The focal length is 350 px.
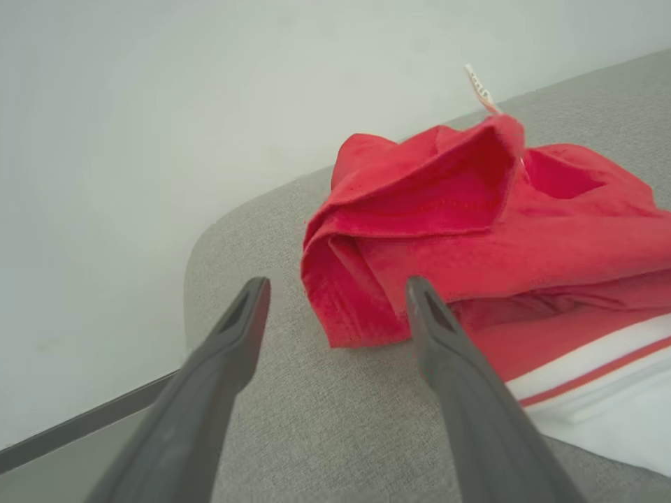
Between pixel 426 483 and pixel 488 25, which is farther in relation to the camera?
pixel 488 25

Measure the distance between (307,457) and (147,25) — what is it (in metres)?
0.407

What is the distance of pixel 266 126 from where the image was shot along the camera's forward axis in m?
0.433

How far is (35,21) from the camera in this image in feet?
1.055

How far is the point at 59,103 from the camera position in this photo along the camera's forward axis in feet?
1.182

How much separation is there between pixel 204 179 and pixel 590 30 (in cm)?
57.4

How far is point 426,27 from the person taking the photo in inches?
16.71

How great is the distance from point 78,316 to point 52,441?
28.8 centimetres

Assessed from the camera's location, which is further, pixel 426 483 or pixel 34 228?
pixel 34 228

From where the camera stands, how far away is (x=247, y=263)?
0.937 ft

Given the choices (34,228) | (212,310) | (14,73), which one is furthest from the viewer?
(34,228)

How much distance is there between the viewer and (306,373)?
7.36 inches

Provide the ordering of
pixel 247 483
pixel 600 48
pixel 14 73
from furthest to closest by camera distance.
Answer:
1. pixel 600 48
2. pixel 14 73
3. pixel 247 483

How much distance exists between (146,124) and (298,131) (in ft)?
0.557

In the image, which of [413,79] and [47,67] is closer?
[47,67]

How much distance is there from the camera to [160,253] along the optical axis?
481 millimetres

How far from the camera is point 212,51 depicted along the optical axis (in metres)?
0.376

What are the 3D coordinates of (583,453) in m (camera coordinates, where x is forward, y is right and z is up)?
(0.119, 0.095, -0.077)

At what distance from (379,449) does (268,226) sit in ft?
0.696

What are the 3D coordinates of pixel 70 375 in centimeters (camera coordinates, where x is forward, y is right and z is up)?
(54.3, -42.5, -19.9)

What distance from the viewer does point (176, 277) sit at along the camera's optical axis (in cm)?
50.7

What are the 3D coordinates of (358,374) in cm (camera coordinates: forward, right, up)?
(17.5, 1.2, -6.5)

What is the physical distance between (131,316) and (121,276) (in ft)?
0.250
